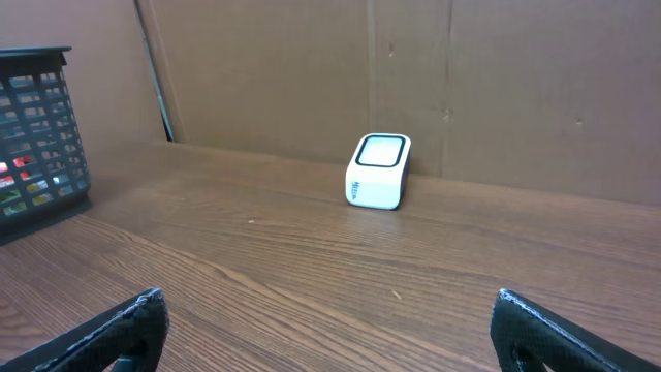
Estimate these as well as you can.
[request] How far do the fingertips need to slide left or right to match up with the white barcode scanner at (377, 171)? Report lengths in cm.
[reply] 7.5 centimeters right.
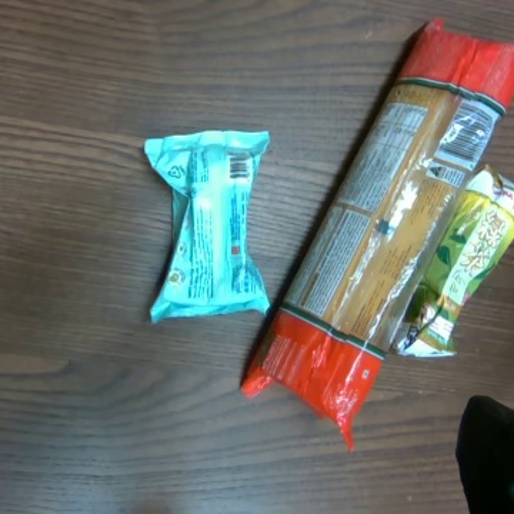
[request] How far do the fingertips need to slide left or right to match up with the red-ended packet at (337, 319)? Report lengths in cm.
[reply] 8.4 centimeters right.
